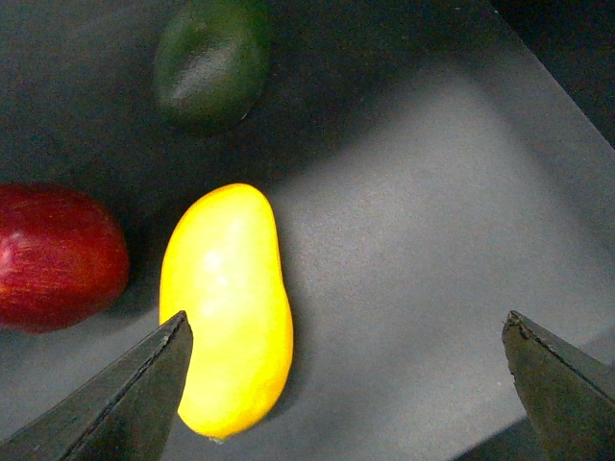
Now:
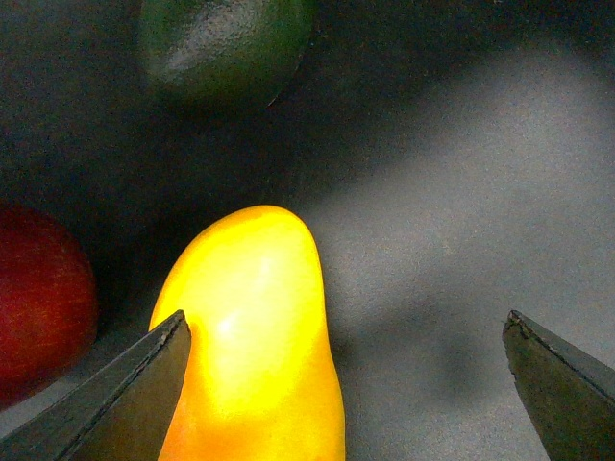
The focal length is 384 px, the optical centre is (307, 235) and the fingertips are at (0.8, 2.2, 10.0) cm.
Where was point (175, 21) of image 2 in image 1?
[176, 69]
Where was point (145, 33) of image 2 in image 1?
[158, 76]
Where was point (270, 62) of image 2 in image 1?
[238, 91]
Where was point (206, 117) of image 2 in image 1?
[198, 129]
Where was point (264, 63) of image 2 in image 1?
[234, 92]
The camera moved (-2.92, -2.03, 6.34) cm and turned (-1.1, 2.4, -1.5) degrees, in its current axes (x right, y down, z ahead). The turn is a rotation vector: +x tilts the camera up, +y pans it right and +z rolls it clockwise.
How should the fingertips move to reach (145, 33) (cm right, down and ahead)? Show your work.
Match in image 1: (158, 76)
Lens distortion: small
Without the rotation = (158, 76) rotated by (1.1, -2.4, 1.5) degrees = (142, 60)
Shift in y = 60 - 33 = 27 px
Pixels from centre = 60 - 235 = -175 px
Depth = (focal length · move down - pixels from centre · move ahead) / shift = (384 · (-2.03) - (-175) · 6.34) / 27 = (-779.52 - (-1109.5)) / 27 = 329.98 / 27 = 12.2 cm
Right of the camera = (x - centre x) · depth / focal length = (145 - 307) · 12.2 / 384 = -5.1 cm
Down from the camera = (y - centre y) · depth / focal length = (33 - 235) · 12.2 / 384 = -6.4 cm
Offset = (right, down, depth) - fingertips = (-5.1, -6.4, 12.2) - (0.8, 2.2, 10.0) = (-5.9, -8.6, 2.2) cm
Would closing now pinch that exact spot? no
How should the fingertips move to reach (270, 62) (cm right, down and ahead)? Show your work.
Match in image 1: (238, 91)
Lens distortion: small
Without the rotation = (238, 91) rotated by (1.1, -2.4, 1.5) degrees = (225, 79)
Shift in x = 225 - 270 = -45 px
Pixels from centre = 225 - 307 = -82 px
Depth = (focal length · move right - pixels from centre · move ahead) / shift = (384 · (-2.92) - (-82) · 6.34) / (-45) = (-1121.28 - (-519.88)) / (-45) = -601.4 / (-45) = 13.4 cm
Right of the camera = (x - centre x) · depth / focal length = (270 - 307) · 13.4 / 384 = -1.3 cm
Down from the camera = (y - centre y) · depth / focal length = (62 - 235) · 13.4 / 384 = -6.0 cm
Offset = (right, down, depth) - fingertips = (-1.3, -6.0, 13.4) - (0.8, 2.2, 10.0) = (-2.1, -8.2, 3.4) cm
Would closing now pinch that exact spot? no
